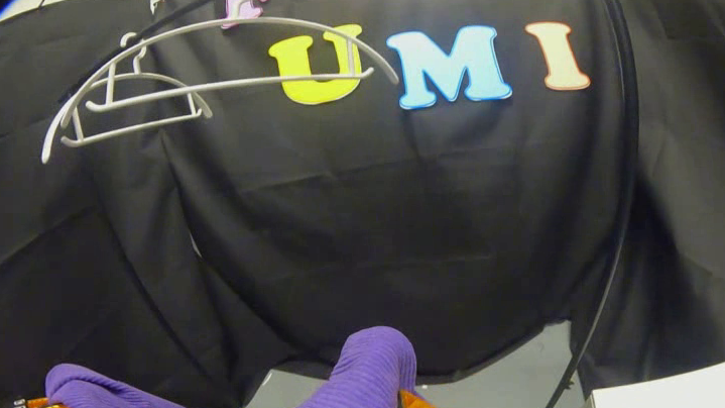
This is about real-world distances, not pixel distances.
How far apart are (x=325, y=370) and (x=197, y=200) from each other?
3.076ft

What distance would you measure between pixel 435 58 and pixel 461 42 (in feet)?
0.36

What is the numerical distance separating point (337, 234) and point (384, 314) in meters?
0.38

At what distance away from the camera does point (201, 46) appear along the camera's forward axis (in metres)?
1.02

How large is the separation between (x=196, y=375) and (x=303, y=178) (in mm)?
922

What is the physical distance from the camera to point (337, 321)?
115.9cm

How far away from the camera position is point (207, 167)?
1.10 m

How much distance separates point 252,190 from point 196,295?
49.0 cm

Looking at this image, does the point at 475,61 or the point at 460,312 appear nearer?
the point at 475,61

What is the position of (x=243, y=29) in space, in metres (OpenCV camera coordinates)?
(-0.458, -0.768, 1.011)

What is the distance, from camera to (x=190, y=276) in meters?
1.05

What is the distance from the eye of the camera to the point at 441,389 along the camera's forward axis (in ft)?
3.22

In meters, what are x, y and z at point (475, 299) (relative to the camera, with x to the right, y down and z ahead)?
(0.413, 0.389, 1.077)

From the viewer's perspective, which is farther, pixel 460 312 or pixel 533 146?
pixel 460 312

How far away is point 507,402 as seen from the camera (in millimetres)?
845

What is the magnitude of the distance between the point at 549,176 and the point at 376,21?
832 millimetres

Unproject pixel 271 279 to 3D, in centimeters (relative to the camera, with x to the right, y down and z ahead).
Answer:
(-35.1, 31.6, 116.7)

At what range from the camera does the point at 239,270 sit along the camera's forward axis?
1.16 metres

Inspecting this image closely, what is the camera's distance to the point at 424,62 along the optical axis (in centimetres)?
94.4

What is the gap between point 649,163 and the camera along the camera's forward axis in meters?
0.70
